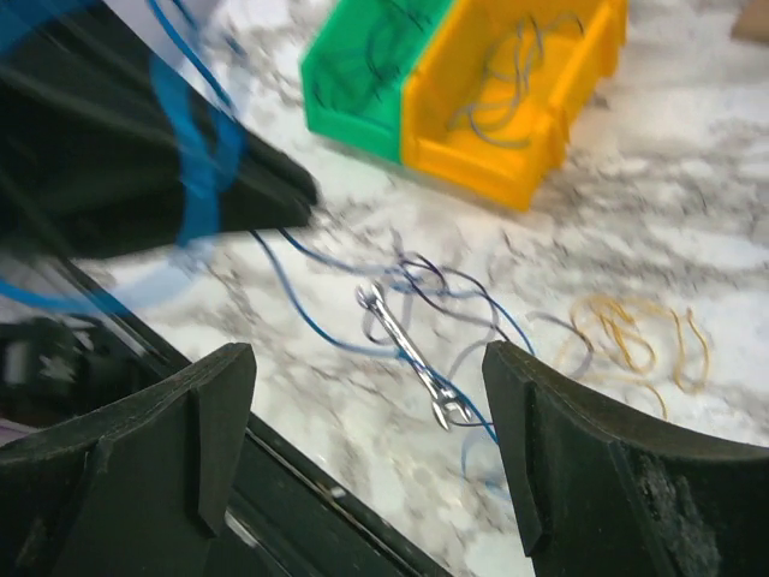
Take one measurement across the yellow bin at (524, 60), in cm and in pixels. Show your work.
Physical size ≈ 12.6 cm
Edges: (434, 35), (575, 116)
Size in pixels = √((575 − 434)² + (116 − 35)²) = 163 px
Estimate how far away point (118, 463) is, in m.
0.07
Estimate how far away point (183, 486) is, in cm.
9.7
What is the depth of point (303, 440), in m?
0.41
